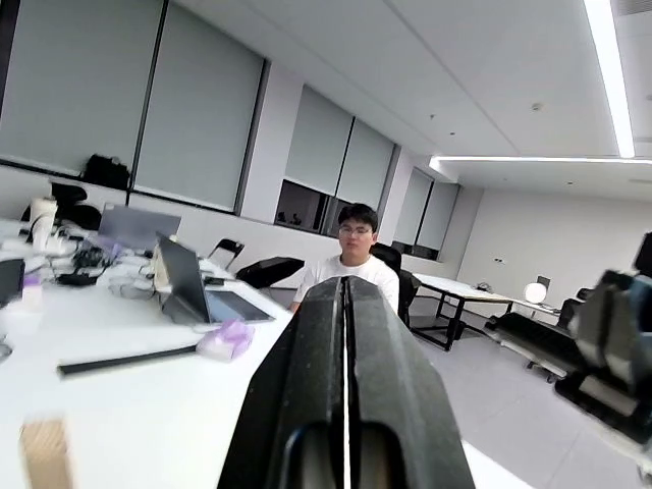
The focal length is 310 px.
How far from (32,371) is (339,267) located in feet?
3.653

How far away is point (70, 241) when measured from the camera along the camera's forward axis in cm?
125.7

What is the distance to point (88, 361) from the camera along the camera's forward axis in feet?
2.041

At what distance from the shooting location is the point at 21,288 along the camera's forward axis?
2.311 ft

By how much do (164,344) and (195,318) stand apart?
193 millimetres

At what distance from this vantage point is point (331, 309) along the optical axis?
0.074m

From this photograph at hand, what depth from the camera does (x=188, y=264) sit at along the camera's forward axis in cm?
91.4

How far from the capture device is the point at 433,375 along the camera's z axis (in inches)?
2.45

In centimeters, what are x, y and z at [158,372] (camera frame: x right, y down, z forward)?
(-37.1, 22.3, 64.3)

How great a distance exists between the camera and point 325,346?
0.212 feet

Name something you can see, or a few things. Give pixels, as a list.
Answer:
- open laptop (188,291)

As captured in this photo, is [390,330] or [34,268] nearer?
[390,330]

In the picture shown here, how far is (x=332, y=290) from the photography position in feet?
0.276

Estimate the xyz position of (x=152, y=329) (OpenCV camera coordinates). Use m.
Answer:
(-0.486, 0.170, 0.815)

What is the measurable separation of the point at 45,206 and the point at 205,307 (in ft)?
3.006

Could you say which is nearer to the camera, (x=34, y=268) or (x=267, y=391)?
(x=267, y=391)

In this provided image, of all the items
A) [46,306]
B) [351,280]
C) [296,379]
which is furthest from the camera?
[46,306]

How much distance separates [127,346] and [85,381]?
5.94 inches
